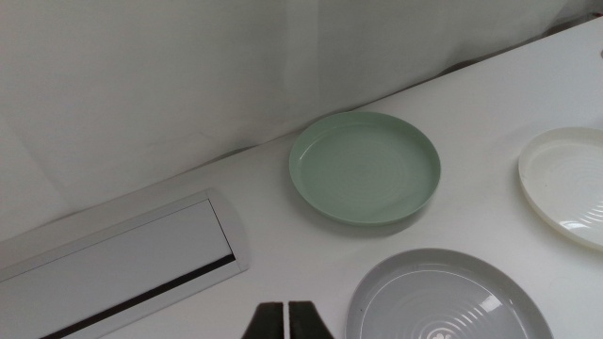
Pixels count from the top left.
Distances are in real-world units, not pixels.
As the crow flies, pixel 557,190 to pixel 529,13 is 34cm.
From the lens, pixel 25,256 is about 50cm away.
Pixel 557,190 lies at roughly 49cm from the camera.
Pixel 20,302 is at a depth of 47cm.
Relative to the camera, pixel 529,13 sits at a depth of 68cm.
